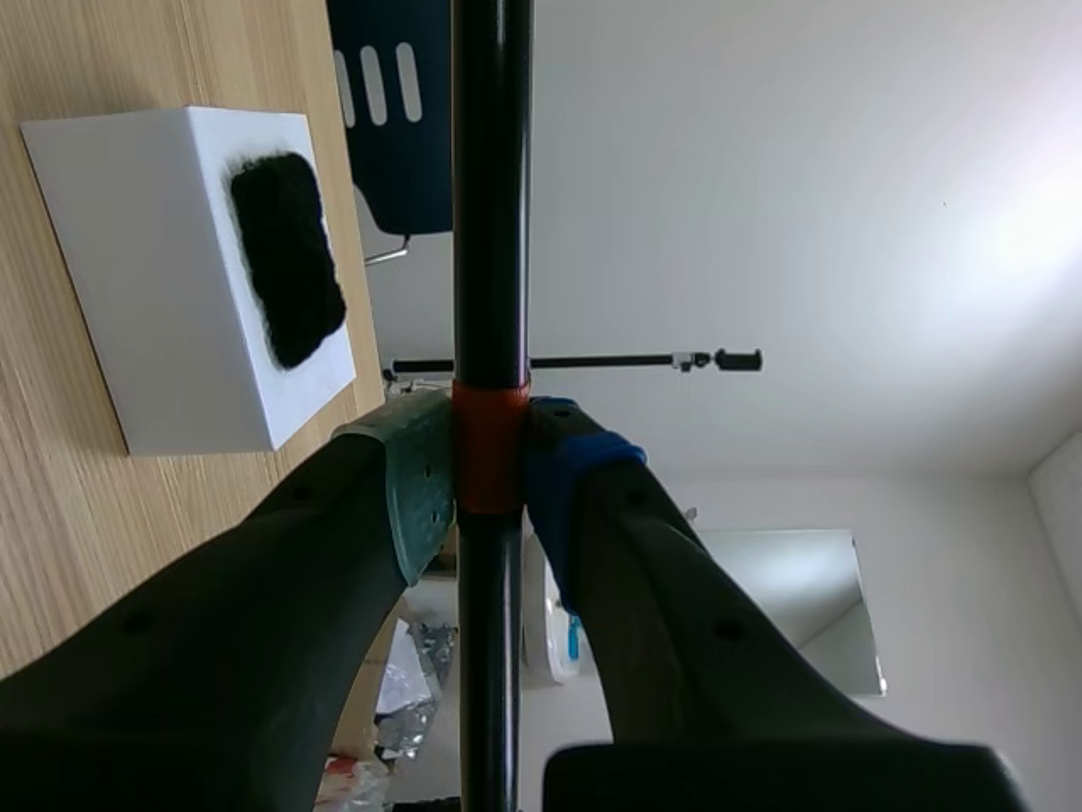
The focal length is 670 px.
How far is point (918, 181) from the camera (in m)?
1.427
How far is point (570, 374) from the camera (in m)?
2.136
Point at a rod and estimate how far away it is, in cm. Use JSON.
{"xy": [492, 203], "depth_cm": 10.6}
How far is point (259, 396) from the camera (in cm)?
30.5
